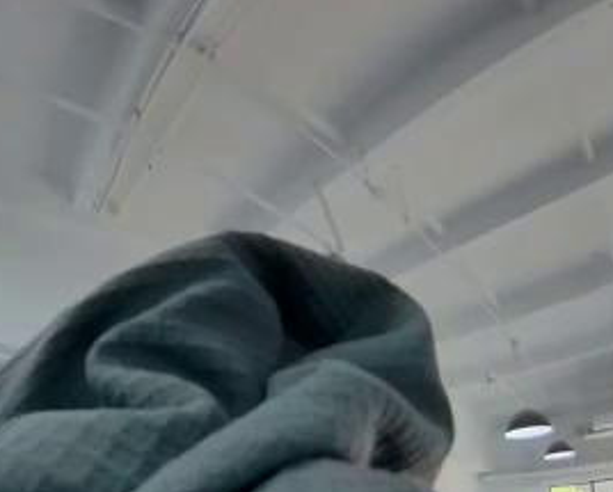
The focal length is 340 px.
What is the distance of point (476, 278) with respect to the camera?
399.5 cm

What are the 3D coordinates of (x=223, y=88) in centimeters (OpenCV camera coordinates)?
(-46.2, -99.5, 218.5)

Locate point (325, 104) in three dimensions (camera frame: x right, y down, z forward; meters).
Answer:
(0.146, -0.923, 2.408)

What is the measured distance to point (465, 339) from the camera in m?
4.62

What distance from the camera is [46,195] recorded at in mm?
2152

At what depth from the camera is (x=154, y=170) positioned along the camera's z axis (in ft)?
8.17

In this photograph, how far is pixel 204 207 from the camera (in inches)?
113.77

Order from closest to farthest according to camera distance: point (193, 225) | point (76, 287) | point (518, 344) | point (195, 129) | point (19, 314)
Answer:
point (19, 314), point (76, 287), point (195, 129), point (193, 225), point (518, 344)

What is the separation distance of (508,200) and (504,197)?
0.04 m

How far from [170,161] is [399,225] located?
6.775 ft

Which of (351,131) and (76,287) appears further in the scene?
(351,131)

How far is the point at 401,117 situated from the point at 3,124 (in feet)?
8.28

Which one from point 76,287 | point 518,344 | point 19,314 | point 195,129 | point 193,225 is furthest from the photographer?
point 518,344

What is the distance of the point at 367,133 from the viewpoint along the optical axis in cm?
246.8

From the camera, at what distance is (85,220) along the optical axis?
228.1cm

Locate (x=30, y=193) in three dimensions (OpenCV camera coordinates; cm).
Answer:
(-187.8, -53.2, 207.3)

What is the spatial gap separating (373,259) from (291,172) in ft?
4.88

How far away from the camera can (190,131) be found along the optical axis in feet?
7.76

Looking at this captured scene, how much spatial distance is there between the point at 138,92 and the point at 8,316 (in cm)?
151.7

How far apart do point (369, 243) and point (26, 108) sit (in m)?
3.02

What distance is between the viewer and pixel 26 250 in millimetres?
1852

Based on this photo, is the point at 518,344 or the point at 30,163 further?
the point at 518,344

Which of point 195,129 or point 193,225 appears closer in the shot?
point 195,129
